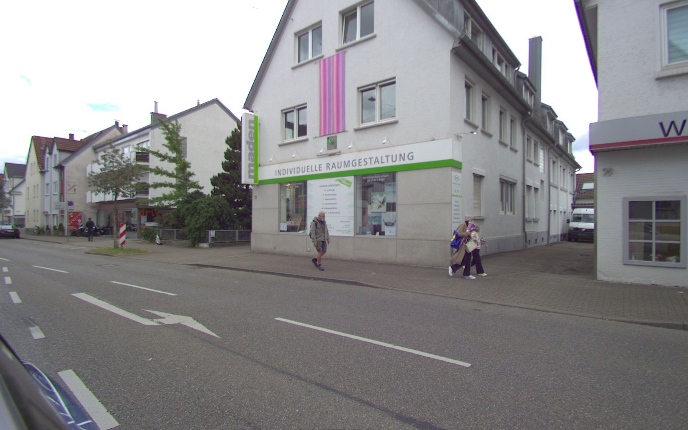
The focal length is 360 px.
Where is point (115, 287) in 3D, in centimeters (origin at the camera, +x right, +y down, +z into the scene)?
(-521, 167, 833)

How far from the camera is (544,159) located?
71.2ft

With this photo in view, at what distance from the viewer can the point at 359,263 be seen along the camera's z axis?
12.3 meters

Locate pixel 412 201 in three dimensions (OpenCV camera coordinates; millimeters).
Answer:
(2378, -365, 11483)

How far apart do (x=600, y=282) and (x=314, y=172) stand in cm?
966

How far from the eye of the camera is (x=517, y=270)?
9.96 metres

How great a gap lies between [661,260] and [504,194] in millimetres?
8279

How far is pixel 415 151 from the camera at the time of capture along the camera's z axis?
1137 cm

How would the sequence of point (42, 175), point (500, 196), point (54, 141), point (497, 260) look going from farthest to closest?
point (42, 175)
point (54, 141)
point (500, 196)
point (497, 260)

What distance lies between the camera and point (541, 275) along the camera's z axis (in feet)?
29.8

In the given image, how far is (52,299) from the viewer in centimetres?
707

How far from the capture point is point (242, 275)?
10.6 m

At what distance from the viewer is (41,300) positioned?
6946 millimetres

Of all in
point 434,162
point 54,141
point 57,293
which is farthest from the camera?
point 54,141

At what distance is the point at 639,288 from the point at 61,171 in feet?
159

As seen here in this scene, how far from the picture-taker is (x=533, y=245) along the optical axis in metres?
19.1

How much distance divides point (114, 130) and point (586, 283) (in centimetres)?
4626

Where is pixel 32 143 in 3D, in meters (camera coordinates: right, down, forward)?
(-39.66, -8.88, 46.25)

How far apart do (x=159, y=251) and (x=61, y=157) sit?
99.7ft

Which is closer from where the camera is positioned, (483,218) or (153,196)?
(483,218)

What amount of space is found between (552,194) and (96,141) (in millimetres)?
44302

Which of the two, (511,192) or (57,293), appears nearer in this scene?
(57,293)
